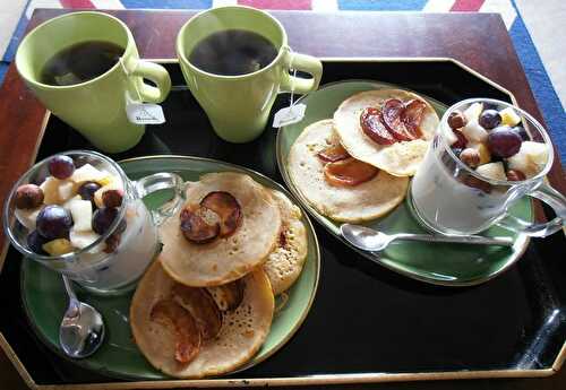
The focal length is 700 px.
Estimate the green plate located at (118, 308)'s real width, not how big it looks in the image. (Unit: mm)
205 millimeters
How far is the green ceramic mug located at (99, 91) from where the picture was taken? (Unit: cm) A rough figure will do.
49 centimeters
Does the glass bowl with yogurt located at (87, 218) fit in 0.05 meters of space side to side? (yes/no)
no
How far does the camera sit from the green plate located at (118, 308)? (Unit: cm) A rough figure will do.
49 centimeters
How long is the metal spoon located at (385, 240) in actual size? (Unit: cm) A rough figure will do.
12 centimeters
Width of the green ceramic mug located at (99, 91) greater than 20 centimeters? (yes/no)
no
